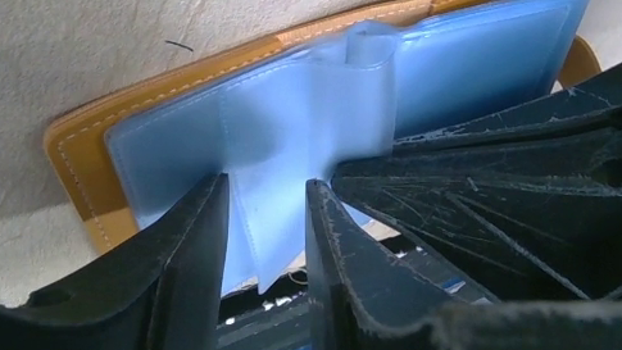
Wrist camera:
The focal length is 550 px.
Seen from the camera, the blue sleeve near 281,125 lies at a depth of 15 centimeters.
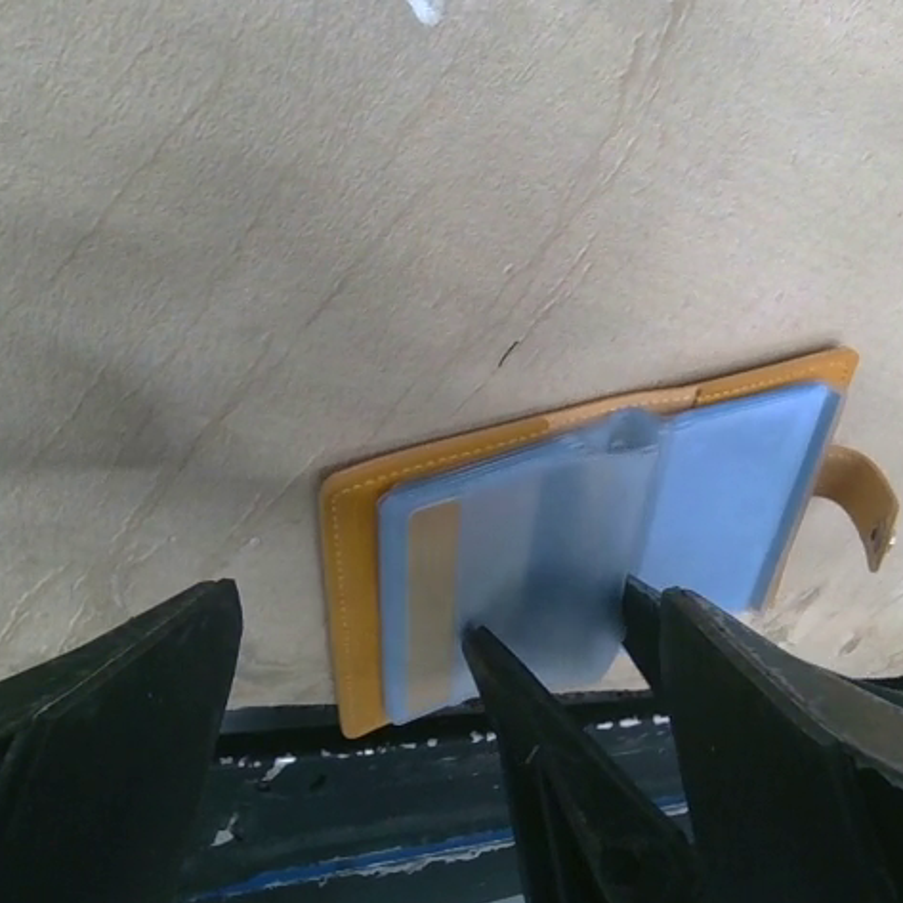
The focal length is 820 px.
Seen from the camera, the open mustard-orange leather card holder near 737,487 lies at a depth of 24 centimeters.
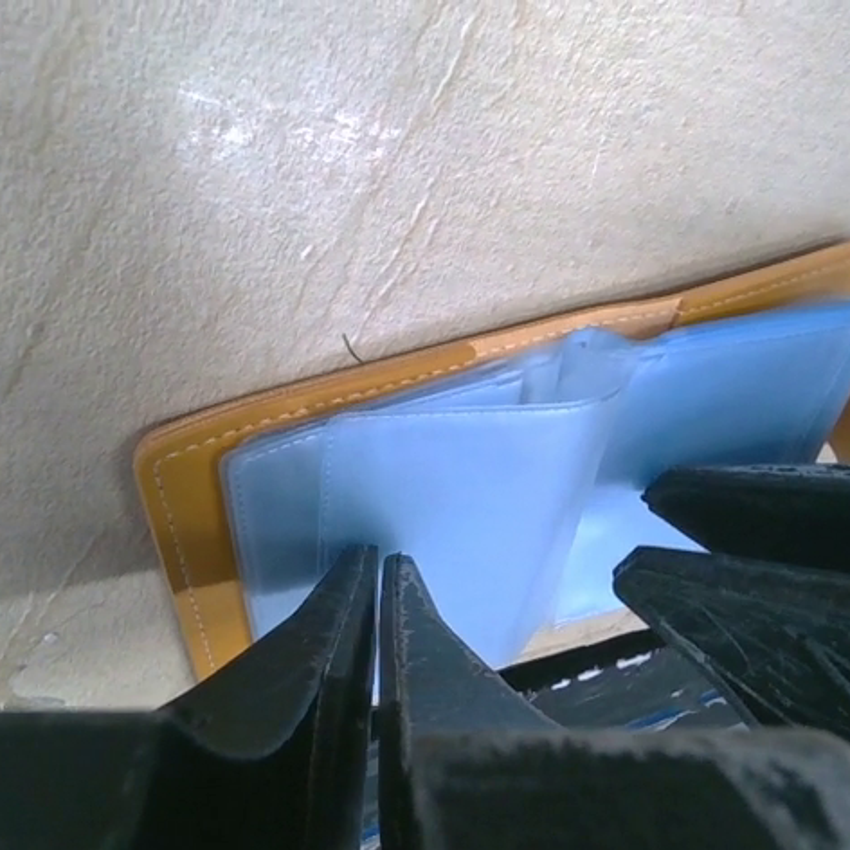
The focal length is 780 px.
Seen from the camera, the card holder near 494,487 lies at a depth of 15 centimeters.
